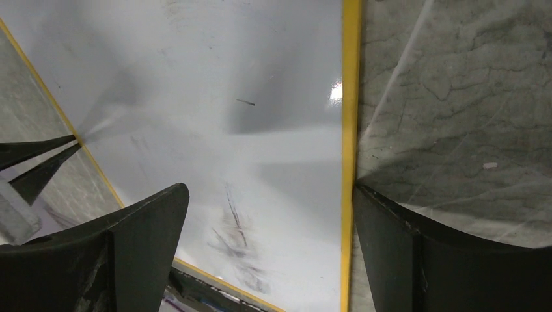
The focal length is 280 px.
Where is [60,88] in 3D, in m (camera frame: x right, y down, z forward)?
(-0.194, -0.059, 0.246)

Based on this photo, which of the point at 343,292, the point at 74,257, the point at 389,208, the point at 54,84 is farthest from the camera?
the point at 54,84

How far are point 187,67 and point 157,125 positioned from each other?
68mm

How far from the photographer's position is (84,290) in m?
0.071

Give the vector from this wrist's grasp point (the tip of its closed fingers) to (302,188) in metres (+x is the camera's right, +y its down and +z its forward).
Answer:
(0.018, 0.002, 0.020)

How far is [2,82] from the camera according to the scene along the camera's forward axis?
0.301m

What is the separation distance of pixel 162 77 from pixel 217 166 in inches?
2.67

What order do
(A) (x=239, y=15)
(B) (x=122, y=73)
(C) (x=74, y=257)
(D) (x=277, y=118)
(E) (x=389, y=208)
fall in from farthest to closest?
1. (B) (x=122, y=73)
2. (D) (x=277, y=118)
3. (A) (x=239, y=15)
4. (E) (x=389, y=208)
5. (C) (x=74, y=257)

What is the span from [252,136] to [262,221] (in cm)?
7.9

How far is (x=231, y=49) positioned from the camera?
0.445 feet

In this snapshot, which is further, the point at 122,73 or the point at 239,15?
the point at 122,73

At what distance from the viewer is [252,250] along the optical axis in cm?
25.0

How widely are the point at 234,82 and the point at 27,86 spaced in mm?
265

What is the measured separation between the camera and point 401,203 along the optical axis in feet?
0.469

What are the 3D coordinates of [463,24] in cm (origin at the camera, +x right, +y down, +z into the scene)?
(5.8, -4.2, 8.9)

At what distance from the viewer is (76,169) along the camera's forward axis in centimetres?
36.2

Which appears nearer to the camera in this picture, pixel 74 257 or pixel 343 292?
pixel 74 257

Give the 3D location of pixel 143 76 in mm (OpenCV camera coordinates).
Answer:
(-88, -50, 180)

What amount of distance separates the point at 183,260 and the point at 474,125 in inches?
14.09

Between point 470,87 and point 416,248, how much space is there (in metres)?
0.061

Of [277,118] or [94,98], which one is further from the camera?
[94,98]

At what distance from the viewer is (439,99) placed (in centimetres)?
10.5

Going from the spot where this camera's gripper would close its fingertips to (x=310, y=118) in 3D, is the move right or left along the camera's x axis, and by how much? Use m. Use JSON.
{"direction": "right", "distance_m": 0.020}

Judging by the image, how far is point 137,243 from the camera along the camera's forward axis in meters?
0.096

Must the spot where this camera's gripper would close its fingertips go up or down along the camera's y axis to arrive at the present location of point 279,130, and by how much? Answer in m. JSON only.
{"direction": "up", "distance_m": 0.032}

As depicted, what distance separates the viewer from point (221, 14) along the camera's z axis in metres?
0.127

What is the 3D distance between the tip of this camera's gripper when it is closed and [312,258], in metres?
0.089
